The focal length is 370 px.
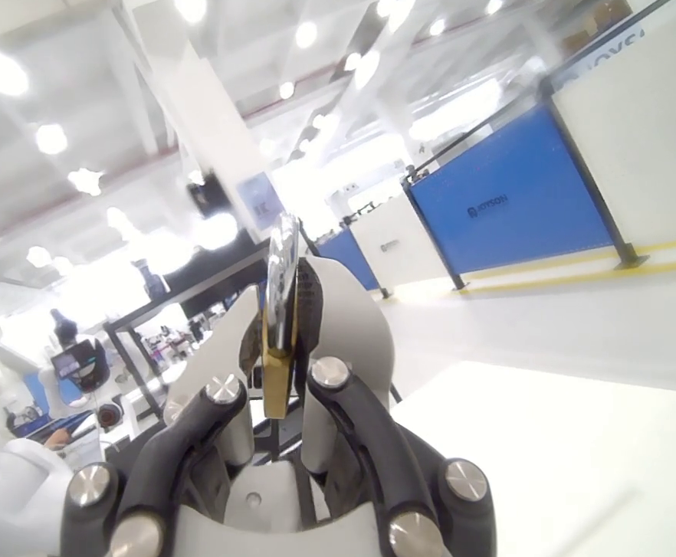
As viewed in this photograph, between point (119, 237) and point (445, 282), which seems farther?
point (119, 237)

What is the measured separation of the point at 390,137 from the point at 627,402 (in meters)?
6.460

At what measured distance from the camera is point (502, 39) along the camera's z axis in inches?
245.23

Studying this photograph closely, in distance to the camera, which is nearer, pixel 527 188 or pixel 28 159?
pixel 527 188

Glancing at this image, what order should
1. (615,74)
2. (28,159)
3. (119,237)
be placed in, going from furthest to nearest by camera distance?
(119,237), (28,159), (615,74)

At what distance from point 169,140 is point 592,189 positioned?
475.6cm

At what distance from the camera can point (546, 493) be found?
395 mm

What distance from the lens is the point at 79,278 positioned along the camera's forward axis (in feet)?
17.848

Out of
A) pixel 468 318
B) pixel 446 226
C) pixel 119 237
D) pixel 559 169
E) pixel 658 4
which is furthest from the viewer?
pixel 119 237

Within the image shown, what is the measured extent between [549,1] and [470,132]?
524.7cm

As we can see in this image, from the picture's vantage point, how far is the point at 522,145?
2.332 m

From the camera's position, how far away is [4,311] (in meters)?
4.965

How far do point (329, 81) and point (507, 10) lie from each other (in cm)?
294.7

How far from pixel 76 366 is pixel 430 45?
6.499 m

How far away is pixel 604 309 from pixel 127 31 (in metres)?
3.862

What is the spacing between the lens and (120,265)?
5.578 meters

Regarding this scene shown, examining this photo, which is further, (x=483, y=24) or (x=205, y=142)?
(x=483, y=24)

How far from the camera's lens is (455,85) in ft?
20.925

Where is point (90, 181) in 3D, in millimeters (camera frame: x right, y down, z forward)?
(-3287, -1319, 4534)

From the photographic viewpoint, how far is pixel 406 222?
11.443ft

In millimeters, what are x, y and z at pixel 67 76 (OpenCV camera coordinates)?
(-2494, -1893, 3106)

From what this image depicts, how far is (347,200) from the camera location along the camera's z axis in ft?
19.127

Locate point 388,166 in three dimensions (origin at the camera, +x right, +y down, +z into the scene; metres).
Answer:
(0.842, -1.896, 6.404)
